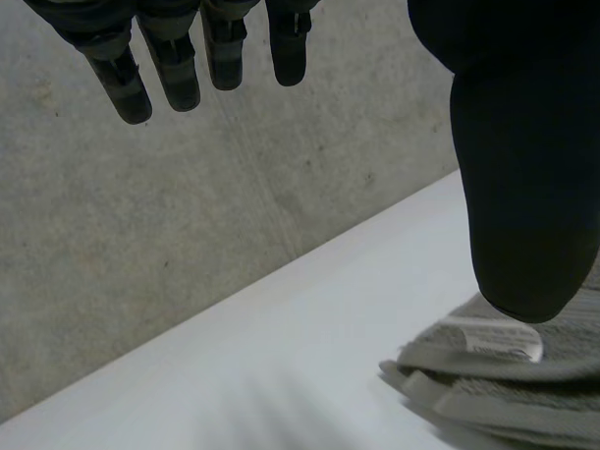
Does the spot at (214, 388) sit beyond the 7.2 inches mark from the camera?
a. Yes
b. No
a

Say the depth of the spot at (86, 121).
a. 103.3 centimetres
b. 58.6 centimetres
b

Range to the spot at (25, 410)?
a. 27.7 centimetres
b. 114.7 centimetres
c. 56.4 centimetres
c

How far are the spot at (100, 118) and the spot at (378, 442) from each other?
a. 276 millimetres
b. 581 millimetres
b

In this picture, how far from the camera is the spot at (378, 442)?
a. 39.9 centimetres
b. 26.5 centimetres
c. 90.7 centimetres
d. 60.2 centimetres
b

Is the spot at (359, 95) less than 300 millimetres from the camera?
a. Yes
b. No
b

